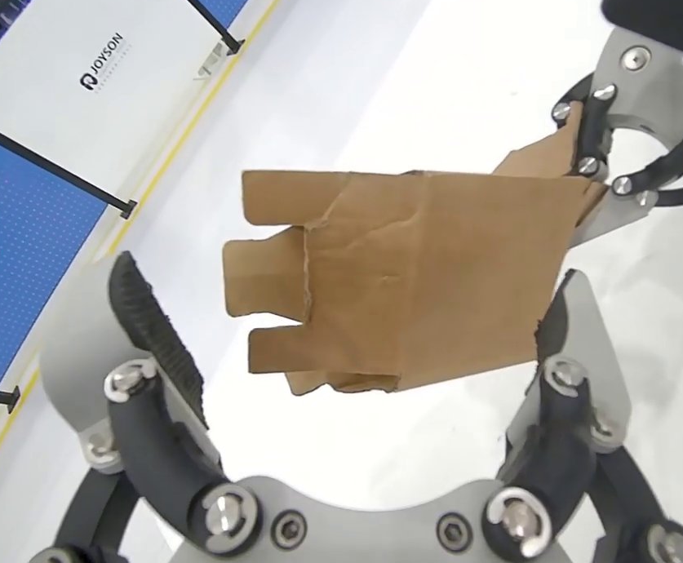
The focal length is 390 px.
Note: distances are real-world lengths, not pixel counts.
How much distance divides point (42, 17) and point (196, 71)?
886 millimetres

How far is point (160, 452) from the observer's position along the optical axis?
0.07 m

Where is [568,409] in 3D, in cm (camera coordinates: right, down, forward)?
(4.8, 2.7, 8.0)

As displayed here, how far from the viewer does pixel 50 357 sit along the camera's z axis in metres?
0.08

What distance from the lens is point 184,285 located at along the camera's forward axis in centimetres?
190.7

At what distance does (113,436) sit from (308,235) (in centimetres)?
6.9

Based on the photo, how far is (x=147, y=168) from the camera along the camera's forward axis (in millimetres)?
2619

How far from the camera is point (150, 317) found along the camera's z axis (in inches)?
3.70

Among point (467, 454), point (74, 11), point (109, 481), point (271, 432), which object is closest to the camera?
point (109, 481)

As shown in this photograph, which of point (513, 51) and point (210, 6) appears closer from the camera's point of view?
point (513, 51)

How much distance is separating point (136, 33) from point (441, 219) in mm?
2932

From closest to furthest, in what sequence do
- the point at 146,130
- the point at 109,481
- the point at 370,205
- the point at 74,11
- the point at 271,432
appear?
1. the point at 109,481
2. the point at 370,205
3. the point at 271,432
4. the point at 74,11
5. the point at 146,130

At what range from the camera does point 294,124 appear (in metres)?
1.94

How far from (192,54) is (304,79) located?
1057mm

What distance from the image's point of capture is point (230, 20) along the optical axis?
2680 millimetres

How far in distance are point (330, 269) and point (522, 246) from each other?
3.10 inches

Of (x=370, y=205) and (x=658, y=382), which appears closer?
(x=370, y=205)

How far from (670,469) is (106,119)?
2.88 meters

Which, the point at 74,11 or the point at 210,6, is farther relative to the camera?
the point at 210,6

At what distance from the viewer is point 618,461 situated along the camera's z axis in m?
0.08

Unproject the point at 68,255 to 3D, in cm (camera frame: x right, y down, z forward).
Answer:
(-163.9, -15.4, 238.8)

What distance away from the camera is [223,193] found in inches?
80.67

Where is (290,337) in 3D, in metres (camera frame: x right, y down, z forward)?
(-0.016, 0.018, 0.132)
